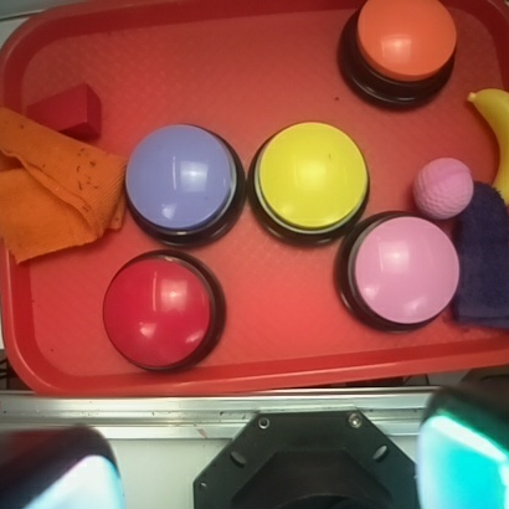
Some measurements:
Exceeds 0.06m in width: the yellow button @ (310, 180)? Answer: yep
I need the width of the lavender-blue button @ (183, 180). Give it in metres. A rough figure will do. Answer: 0.07m
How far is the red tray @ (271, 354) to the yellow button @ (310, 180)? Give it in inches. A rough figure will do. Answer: 5in
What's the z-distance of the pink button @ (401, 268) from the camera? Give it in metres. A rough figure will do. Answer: 0.27m
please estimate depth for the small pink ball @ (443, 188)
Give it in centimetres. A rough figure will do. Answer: 27cm
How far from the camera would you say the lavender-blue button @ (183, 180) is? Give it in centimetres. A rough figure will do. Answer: 26cm
